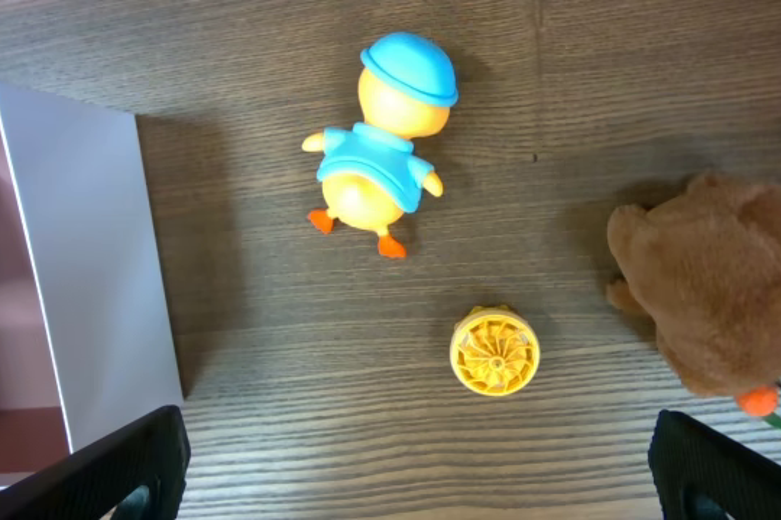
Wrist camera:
Operator: The brown plush toy located at (720,253) - right of the hand or not?
Robot: Yes
Operator: The round yellow ribbed toy located at (495,344) - right of the hand or not?
Robot: Yes
Operator: The duck located at (373,175) - right of the hand or not?
Robot: No
Operator: Which direction, up or down in its own view, must the hand go to point right at the duck located at (373,175)?
Robot: Up
Operator: In the left-right direction, how far is the blue hat from the fingers?
Robot: Left by 0.9 centimetres
Operator: Along the line the hand is pointing, how far ahead of the fingertips does the blue hat lie?
Robot: Approximately 17.7 centimetres
